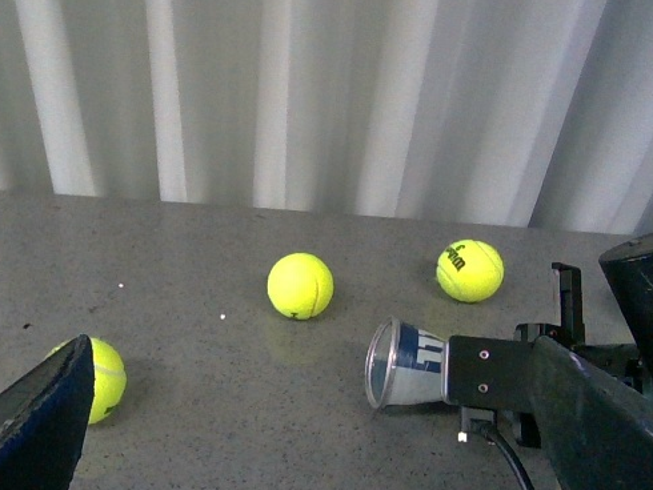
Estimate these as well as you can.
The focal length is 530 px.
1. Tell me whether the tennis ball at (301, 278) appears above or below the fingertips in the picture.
above
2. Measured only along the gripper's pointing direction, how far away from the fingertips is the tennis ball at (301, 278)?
approx. 359 millimeters
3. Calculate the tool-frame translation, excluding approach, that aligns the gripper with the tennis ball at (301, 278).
right 35 millimeters, then down 218 millimeters
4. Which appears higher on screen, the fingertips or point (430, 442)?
the fingertips
